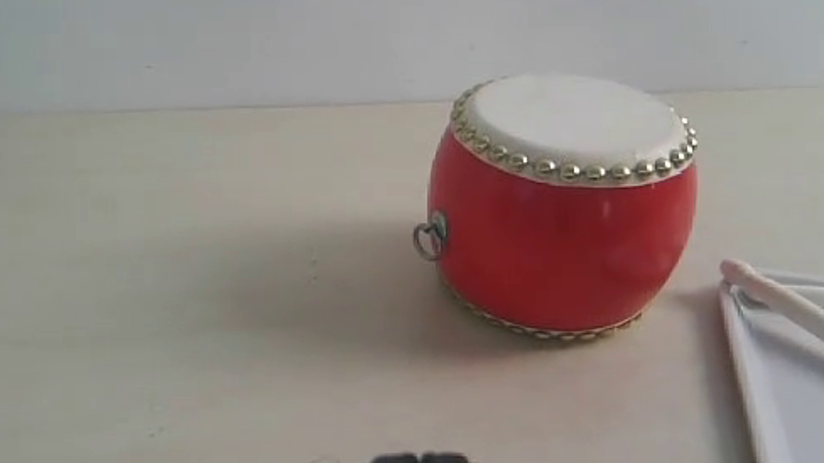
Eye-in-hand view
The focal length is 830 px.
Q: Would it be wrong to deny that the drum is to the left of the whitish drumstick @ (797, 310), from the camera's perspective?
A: yes
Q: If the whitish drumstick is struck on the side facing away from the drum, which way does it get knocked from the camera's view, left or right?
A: left
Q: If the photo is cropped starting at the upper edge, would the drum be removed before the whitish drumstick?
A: yes
